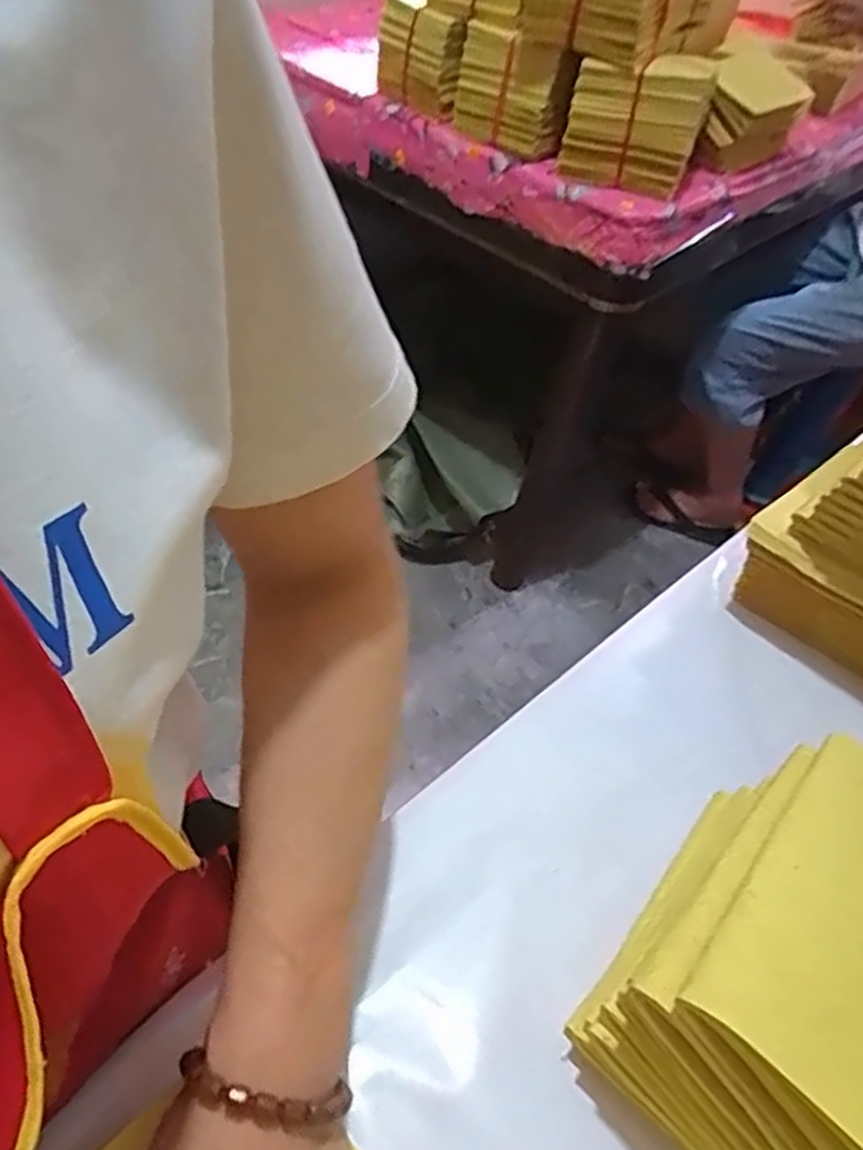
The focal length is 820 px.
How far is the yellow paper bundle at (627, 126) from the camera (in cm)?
111.9
